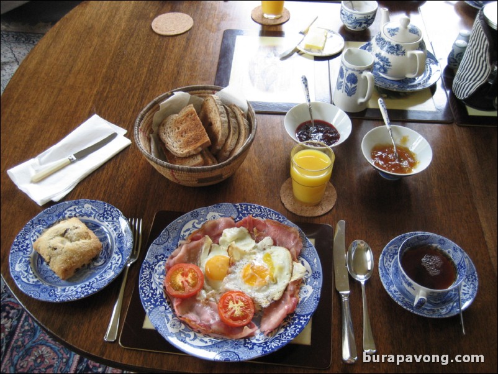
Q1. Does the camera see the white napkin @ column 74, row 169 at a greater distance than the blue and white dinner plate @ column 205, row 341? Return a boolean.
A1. true

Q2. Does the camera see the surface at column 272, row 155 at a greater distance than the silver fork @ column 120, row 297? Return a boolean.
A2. true

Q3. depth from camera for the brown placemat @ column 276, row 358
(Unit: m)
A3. around 0.724 m

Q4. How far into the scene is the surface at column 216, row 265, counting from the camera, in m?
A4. around 0.774 m

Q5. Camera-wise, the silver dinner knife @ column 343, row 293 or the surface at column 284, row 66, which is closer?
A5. the silver dinner knife @ column 343, row 293

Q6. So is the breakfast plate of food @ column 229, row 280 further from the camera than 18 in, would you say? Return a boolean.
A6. true

